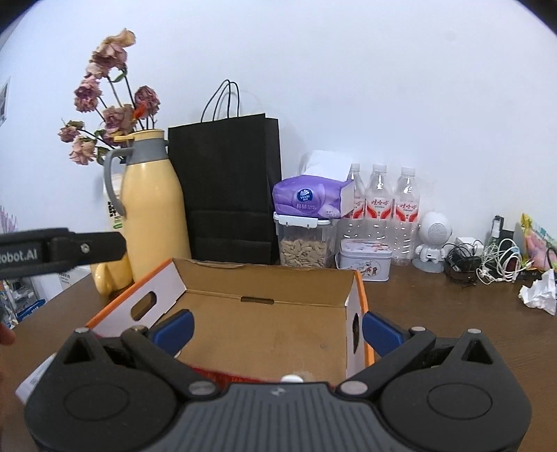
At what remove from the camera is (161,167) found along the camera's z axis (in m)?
0.44

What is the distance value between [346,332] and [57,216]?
128.1 cm

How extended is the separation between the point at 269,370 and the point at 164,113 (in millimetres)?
692

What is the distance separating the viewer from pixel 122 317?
0.31m

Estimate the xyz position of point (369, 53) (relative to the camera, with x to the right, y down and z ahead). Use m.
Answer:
(0.207, -0.456, 0.439)

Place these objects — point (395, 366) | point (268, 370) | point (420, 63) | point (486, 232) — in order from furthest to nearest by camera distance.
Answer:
1. point (486, 232)
2. point (420, 63)
3. point (268, 370)
4. point (395, 366)

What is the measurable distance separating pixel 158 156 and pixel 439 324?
1.917ft

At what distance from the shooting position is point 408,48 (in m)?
0.41

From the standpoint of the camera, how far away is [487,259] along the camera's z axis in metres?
0.48

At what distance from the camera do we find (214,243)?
22.90 inches

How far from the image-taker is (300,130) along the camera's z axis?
0.55 m

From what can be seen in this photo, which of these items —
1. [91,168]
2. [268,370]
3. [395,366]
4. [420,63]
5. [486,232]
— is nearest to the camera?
[395,366]

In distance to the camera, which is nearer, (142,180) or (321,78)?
(142,180)

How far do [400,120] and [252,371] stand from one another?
57.6 cm

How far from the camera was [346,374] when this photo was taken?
28.6 centimetres

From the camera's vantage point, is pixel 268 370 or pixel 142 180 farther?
pixel 142 180

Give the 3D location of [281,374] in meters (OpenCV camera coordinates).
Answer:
(0.003, 0.152, 0.292)

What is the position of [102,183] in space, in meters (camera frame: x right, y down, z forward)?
(-0.631, -0.243, 0.743)

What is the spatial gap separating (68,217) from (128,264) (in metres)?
0.73

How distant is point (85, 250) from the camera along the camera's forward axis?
120 mm

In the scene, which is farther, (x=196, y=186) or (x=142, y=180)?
(x=196, y=186)

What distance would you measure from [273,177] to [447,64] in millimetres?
520

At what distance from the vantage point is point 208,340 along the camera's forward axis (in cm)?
35.1
